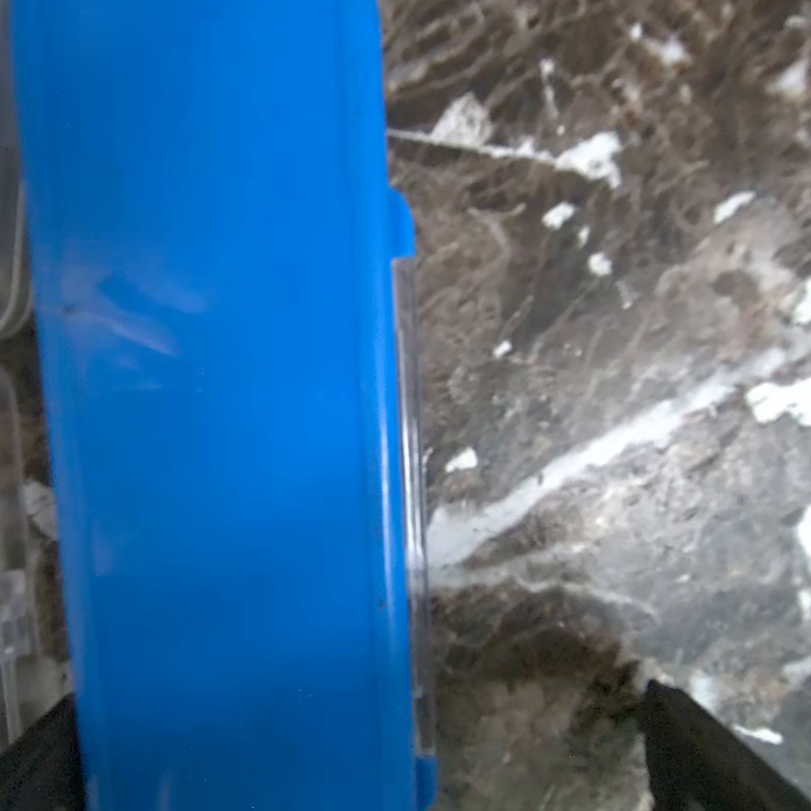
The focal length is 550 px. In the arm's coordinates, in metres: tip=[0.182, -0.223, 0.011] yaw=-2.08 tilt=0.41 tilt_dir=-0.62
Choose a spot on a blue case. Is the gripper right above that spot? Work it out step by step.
Blue case: at (220, 221)
Going straight down, the gripper lands at: (371, 720)
Gap right in the picture ≈ -0.020 m
Gap up in the picture ≈ 0.075 m
Picture right, in the arm's axes = (cos(yaw), sin(yaw)) = (cos(-2.08), sin(-2.08)) = (-0.487, -0.873)
Picture up, in the arm's axes = (-sin(yaw), cos(yaw)) = (0.873, -0.487)
Move = gap right * picture right + gap up * picture up = -0.020 * (-0.487, -0.873) + 0.075 * (0.873, -0.487) = (0.075, -0.019) m
Goal = tip + move = (0.182, -0.223) + (0.075, -0.019) = (0.257, -0.242) m
Length of the move = sqrt(0.075^2 + (-0.019)^2) = 0.077 m
Lined up (within 0.02 m)? 0.077 >= 0.02, so no
